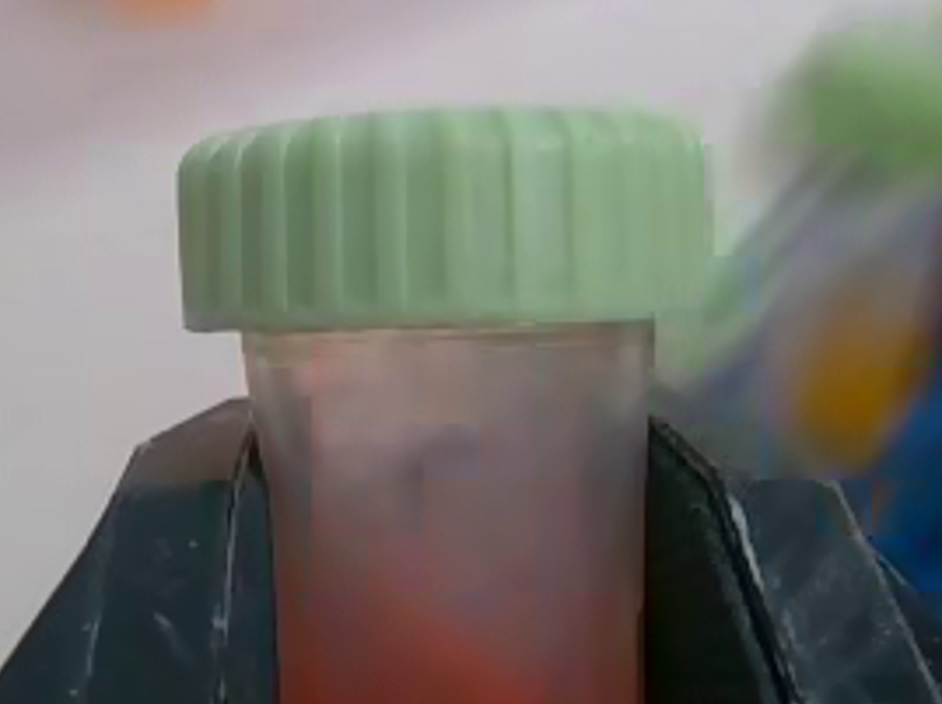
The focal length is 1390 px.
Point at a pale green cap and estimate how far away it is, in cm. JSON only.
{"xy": [456, 215], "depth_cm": 7.5}
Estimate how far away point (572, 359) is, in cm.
8.0
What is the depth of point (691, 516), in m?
0.077
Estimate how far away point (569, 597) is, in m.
0.081
